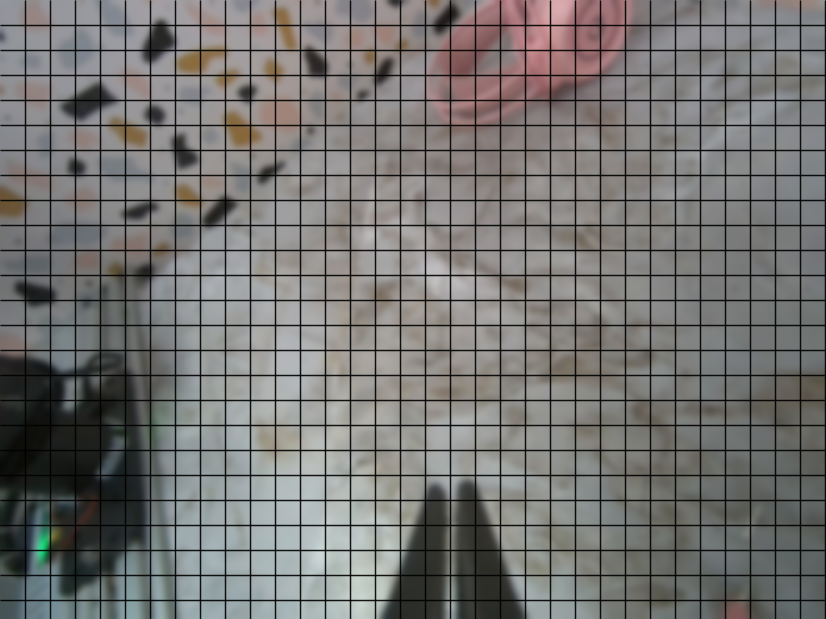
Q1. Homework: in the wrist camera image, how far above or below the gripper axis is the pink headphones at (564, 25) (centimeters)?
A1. Up by 13.0 centimeters

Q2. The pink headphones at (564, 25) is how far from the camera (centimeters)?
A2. 35.5 centimeters

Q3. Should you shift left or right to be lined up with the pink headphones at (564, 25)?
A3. Right

